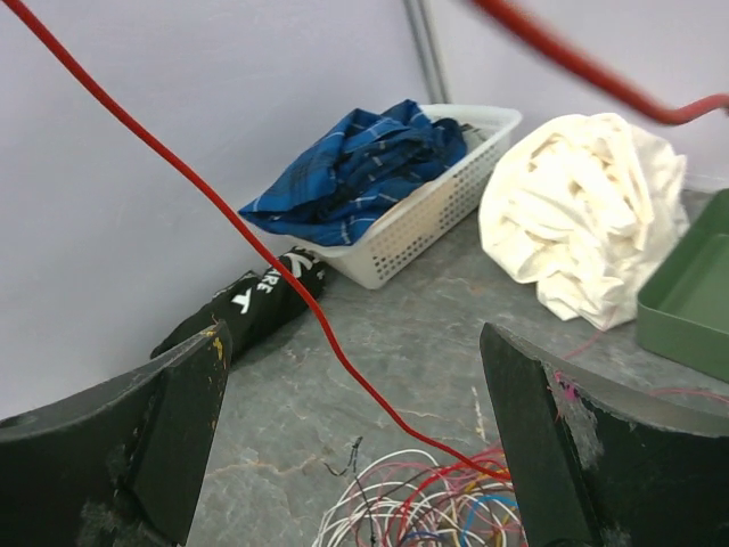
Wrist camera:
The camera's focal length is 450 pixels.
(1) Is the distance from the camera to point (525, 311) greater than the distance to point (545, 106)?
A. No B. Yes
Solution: A
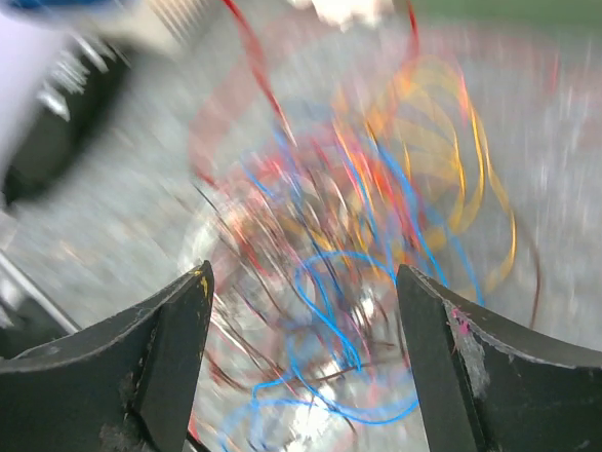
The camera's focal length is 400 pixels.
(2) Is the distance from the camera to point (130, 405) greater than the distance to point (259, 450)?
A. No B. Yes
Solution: A
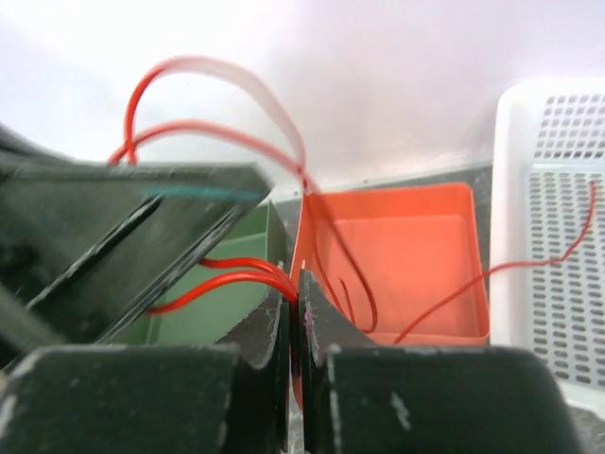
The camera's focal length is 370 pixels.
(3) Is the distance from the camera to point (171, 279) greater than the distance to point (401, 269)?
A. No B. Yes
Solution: A
